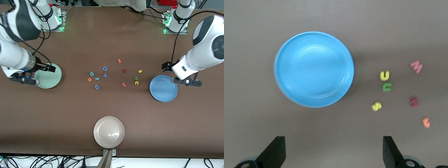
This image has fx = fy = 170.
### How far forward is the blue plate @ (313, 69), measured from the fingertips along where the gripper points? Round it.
Roughly 28cm.

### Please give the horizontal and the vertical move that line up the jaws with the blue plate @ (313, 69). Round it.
7cm left, 6cm up.

